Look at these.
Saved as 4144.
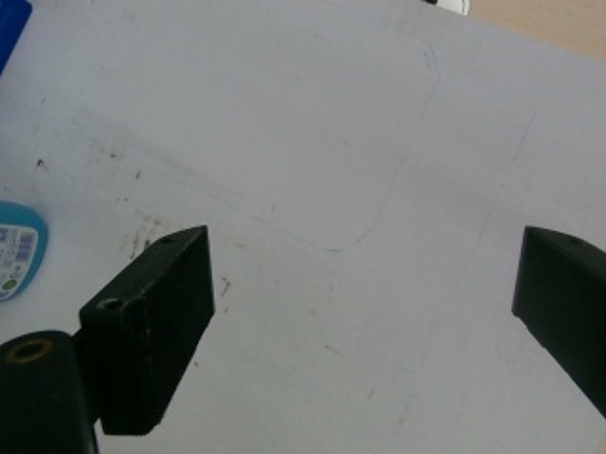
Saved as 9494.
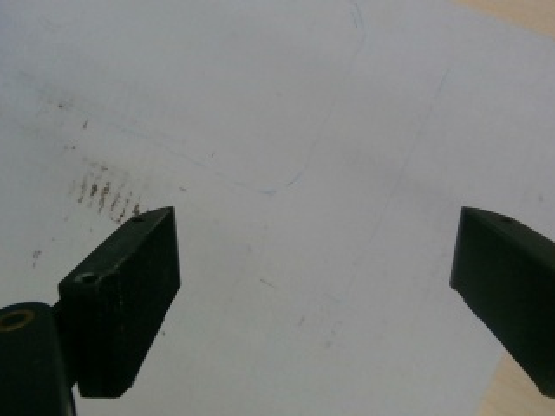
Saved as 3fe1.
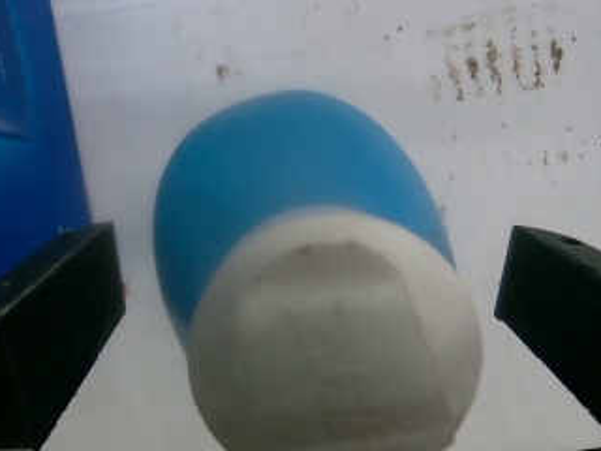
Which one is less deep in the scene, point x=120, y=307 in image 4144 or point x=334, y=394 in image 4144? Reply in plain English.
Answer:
Of point x=334, y=394 in image 4144 and point x=120, y=307 in image 4144, the one nearer the lens is point x=120, y=307 in image 4144.
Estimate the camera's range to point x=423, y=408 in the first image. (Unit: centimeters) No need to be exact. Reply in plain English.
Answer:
By my estimate, point x=423, y=408 in the first image is 28 cm from the camera.
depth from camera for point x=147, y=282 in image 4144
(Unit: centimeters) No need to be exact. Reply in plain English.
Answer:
Seen from the camera, point x=147, y=282 in image 4144 lies at a depth of 7 cm.
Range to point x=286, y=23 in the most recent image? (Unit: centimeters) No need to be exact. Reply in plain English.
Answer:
Point x=286, y=23 in the most recent image lies at roughly 22 cm from the camera.
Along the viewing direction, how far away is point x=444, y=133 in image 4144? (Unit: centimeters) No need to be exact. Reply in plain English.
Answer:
Seen from the camera, point x=444, y=133 in image 4144 lies at a depth of 30 cm.
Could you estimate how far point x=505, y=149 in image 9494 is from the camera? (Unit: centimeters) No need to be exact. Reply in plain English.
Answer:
Seen from the camera, point x=505, y=149 in image 9494 lies at a depth of 29 cm.
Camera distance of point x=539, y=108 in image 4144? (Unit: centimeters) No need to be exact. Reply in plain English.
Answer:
Along the camera's viewing axis, point x=539, y=108 in image 4144 is 28 cm out.
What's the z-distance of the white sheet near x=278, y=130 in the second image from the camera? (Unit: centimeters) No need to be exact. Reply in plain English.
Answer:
Looking through the camera, the white sheet near x=278, y=130 in the second image is about 31 cm away.
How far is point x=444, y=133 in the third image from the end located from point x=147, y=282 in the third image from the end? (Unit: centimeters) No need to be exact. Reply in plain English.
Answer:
Point x=147, y=282 in the third image from the end lies at a distance from point x=444, y=133 in the third image from the end of about 27 cm.
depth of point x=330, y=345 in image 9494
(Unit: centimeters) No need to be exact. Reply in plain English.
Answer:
Point x=330, y=345 in image 9494 appears at a camera distance of 30 cm.
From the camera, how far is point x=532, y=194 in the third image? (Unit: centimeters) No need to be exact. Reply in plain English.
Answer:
Point x=532, y=194 in the third image lies at roughly 24 cm from the camera.
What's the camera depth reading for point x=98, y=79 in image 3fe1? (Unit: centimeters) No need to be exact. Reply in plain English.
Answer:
Point x=98, y=79 in image 3fe1 appears at a camera distance of 21 cm.
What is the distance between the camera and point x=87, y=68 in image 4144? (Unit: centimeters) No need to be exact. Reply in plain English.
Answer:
Point x=87, y=68 in image 4144 appears at a camera distance of 38 cm.
